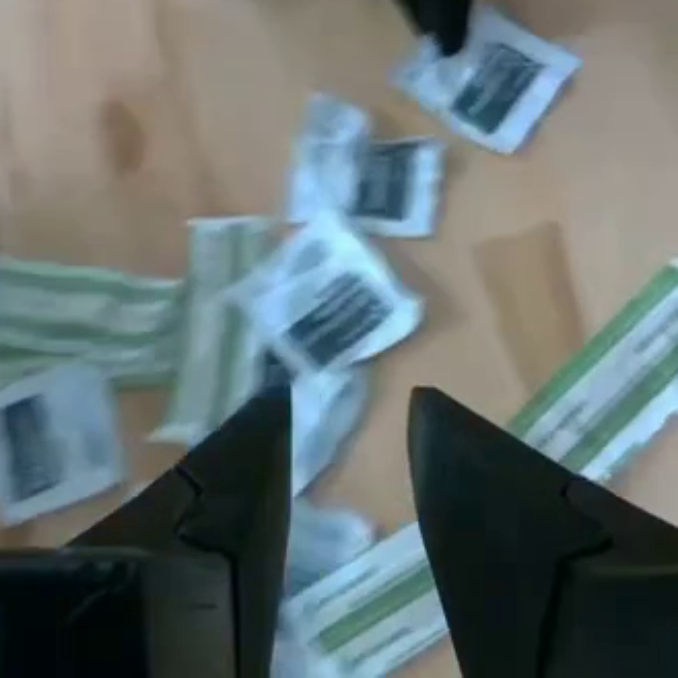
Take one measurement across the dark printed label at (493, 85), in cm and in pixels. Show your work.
Actual size ≈ 1.9 cm
Edge pixels: (474, 74), (516, 100)
Size in the image = √((516 − 474)² + (100 − 74)²) = 49 px
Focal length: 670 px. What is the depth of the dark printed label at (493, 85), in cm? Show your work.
Depth = focal length × actual size ÷ size in the image = 670 × 1.9 ÷ 49 = 26.0 cm
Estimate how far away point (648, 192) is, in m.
0.23
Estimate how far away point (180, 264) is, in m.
0.26
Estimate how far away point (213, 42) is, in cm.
28.3
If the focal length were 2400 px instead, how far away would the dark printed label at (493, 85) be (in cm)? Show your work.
Depth = focal length × actual size ÷ size in the image = 2400 × 1.9 ÷ 49 = 93.1 cm
